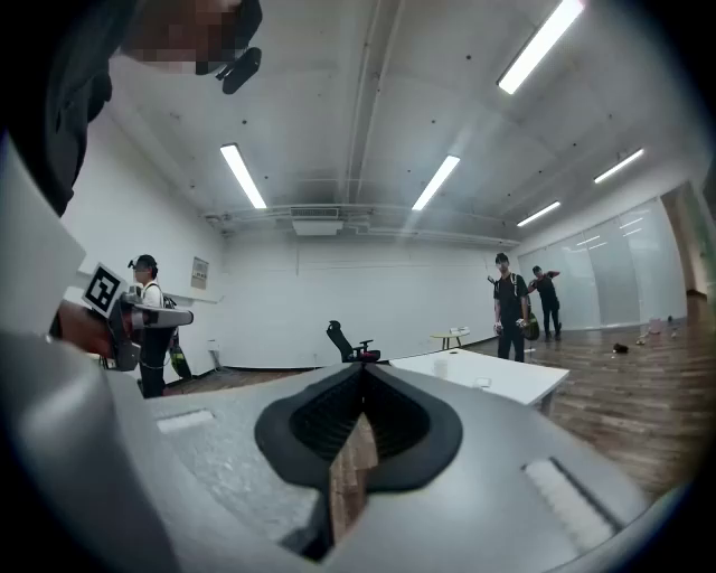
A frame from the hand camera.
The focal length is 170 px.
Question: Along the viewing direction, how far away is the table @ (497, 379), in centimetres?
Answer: 56.7 cm

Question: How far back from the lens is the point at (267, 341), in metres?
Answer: 2.959 m

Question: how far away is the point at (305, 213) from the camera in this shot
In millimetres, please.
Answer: 2617 mm

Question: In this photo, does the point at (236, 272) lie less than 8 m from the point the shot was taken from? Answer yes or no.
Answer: yes

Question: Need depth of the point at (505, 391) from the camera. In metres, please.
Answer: 0.465 m

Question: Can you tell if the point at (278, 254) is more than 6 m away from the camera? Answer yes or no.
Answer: no

